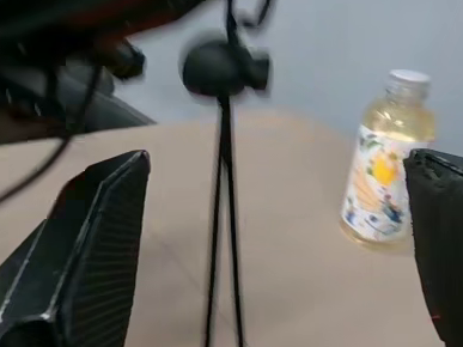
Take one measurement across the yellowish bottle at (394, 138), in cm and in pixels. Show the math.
True size ≈ 17.3 cm
Edges: (367, 244), (413, 71)
Apparent size = √((413 − 367)² + (244 − 71)²) = 179 px
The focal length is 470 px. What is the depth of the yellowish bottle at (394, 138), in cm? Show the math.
Distance = focal length × true size / apparent size = 470 × 17.3 / 179 = 45.4 cm
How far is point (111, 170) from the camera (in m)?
0.09
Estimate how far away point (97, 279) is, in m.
0.07
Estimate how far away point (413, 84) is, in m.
0.43
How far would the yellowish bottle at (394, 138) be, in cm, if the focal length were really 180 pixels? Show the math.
Distance = focal length × true size / apparent size = 180 × 17.3 / 179 = 17.4 cm
